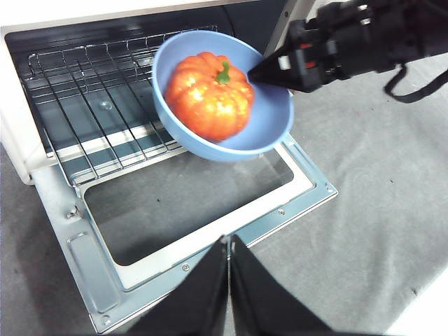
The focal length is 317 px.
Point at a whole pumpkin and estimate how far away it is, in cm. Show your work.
Location: (208, 95)
Opposite edges: (177, 64), (243, 127)
Size in pixels = √((243 − 177)² + (127 − 64)²) = 91 px
True size ≈ 9.0 cm
Distance from the camera = focal length × true size / size in pixels = 317 × 9.0 / 91 = 31.4 cm
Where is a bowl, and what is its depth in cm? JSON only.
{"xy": [270, 129], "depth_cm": 33.8}
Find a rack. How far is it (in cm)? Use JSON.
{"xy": [91, 91], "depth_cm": 39.3}
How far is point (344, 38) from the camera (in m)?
0.276
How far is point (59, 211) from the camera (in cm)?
28.9
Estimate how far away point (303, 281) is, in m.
0.360
